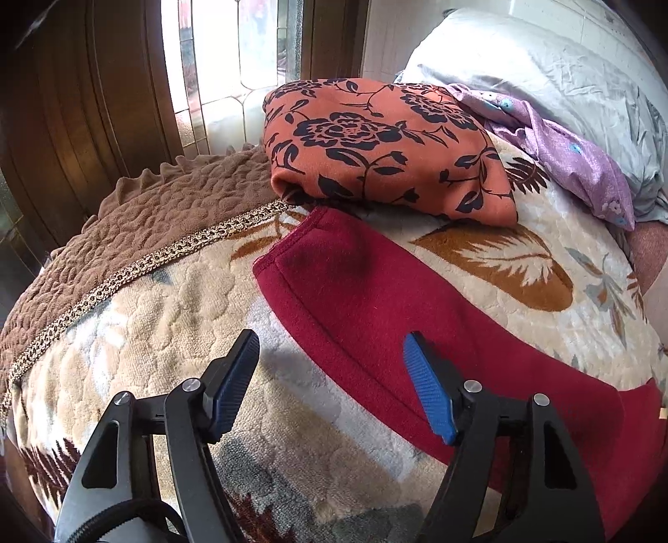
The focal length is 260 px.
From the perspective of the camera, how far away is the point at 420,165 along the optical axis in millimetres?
167

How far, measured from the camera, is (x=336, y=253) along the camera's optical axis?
14.7cm

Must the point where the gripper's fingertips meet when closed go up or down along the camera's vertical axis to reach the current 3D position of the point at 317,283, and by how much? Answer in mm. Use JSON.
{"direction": "up", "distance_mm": 29}

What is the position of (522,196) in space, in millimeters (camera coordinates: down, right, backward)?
(-97, 243, -249)

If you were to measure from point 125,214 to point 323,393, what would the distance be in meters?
0.22

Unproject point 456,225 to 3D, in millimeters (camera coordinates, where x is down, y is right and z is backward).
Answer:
(-42, 110, -204)

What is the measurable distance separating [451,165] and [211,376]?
0.21 m

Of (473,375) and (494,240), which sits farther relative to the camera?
(494,240)

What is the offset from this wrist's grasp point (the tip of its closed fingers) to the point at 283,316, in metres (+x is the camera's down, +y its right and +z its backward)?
(-0.012, -0.025, -0.003)

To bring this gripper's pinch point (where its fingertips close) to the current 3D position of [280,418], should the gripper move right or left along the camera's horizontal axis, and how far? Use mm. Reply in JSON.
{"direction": "left", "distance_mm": 24}

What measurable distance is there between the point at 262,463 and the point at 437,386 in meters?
0.09

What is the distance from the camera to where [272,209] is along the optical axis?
19.2 cm

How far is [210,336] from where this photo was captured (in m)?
0.13

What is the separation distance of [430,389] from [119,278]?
19.9 centimetres

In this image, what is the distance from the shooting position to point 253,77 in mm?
484

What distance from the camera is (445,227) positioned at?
20.1 centimetres

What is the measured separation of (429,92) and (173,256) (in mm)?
341

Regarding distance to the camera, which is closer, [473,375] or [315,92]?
[473,375]

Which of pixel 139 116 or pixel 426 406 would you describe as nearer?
pixel 426 406

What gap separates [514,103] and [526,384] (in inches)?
15.31

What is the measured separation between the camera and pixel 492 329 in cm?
14.3

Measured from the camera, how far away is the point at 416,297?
5.54 inches

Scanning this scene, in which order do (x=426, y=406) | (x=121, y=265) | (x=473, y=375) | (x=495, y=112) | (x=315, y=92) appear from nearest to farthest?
(x=426, y=406)
(x=473, y=375)
(x=121, y=265)
(x=315, y=92)
(x=495, y=112)

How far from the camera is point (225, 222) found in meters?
0.18

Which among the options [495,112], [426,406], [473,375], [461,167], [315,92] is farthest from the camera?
[495,112]

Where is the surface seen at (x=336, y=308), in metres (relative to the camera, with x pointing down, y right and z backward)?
(0.018, 0.003, -0.136)

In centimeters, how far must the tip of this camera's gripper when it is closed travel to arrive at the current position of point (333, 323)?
0.9
